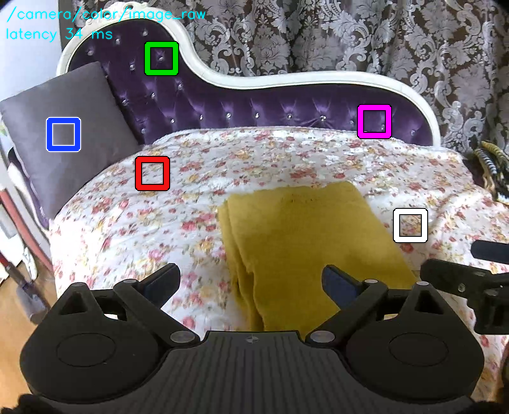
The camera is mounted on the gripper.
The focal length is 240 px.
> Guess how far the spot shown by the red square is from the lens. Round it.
50 cm
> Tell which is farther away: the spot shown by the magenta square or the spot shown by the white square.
the spot shown by the magenta square
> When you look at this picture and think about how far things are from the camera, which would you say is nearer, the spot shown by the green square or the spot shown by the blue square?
the spot shown by the blue square
